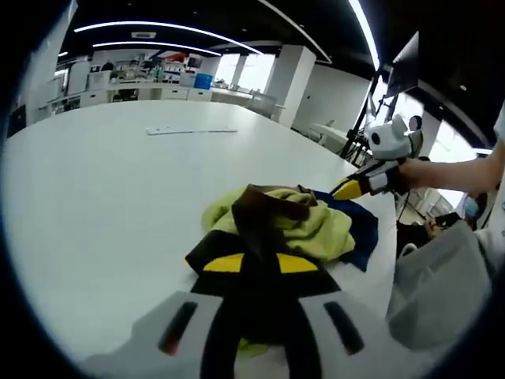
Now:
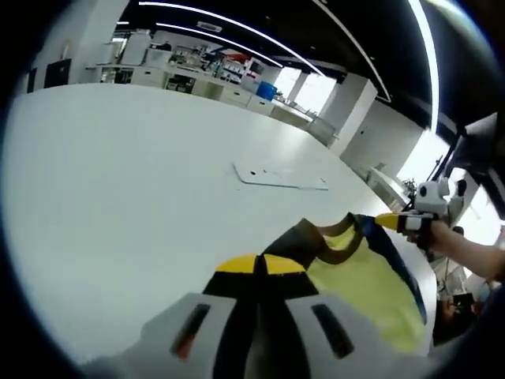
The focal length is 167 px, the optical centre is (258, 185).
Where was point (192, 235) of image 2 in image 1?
[118, 156]
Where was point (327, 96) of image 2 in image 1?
[268, 72]
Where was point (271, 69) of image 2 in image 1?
[211, 60]
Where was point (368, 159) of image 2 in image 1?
[319, 120]
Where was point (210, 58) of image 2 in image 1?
[149, 64]
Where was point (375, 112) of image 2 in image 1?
[318, 75]
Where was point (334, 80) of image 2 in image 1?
[273, 56]
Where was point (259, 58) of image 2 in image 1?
[196, 52]
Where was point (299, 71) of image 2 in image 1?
[238, 55]
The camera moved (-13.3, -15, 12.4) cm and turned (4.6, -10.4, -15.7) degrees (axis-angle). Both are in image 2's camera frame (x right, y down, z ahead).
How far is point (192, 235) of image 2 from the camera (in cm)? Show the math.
In image 1: (118, 156)
Lens distortion: too large to triangulate
Estimated depth: about 15.5 cm
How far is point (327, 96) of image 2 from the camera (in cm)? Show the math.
In image 1: (268, 72)
Lens distortion: too large to triangulate
Estimated depth: about 437.8 cm
